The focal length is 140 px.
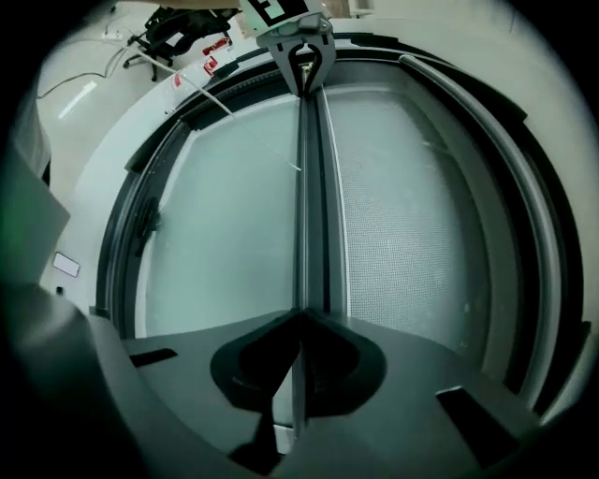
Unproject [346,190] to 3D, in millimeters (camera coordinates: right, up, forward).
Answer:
(64, 74, 192)

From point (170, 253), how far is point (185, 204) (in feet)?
0.397

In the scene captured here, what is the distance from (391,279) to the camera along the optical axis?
15.0cm

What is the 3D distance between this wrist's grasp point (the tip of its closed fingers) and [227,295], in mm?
135

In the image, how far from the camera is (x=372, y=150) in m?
0.205

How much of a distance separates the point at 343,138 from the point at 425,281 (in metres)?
0.267

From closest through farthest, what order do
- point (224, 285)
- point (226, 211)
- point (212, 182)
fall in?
point (224, 285), point (226, 211), point (212, 182)

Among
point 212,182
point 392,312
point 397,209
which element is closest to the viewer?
point 392,312

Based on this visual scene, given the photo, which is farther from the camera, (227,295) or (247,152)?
(247,152)

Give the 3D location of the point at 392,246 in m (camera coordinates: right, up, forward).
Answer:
(0.114, -0.006, 0.161)

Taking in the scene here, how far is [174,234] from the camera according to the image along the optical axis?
26.1 centimetres

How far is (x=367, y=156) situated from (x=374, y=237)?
141mm

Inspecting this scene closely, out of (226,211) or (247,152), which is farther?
(247,152)

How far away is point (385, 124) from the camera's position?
0.712ft

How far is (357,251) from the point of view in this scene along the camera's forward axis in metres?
0.169

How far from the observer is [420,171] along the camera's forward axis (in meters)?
0.172

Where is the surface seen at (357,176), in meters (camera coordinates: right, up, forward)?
(0.085, 0.099, 0.196)

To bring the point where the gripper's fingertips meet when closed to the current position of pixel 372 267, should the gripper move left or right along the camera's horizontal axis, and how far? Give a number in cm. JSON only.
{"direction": "right", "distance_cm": 9.3}

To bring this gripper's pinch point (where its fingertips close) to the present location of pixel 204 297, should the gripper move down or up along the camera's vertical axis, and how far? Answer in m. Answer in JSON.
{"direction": "down", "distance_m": 0.039}

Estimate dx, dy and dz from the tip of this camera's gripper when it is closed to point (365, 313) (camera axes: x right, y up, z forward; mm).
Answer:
(80, -32, 40)

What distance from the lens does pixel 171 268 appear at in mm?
235

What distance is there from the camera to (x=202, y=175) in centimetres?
29.6

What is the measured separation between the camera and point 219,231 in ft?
0.738

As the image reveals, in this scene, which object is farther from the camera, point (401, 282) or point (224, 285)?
point (224, 285)

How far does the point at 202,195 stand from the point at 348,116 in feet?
1.210

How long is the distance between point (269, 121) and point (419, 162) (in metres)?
0.357

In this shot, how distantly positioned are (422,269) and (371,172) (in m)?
0.157
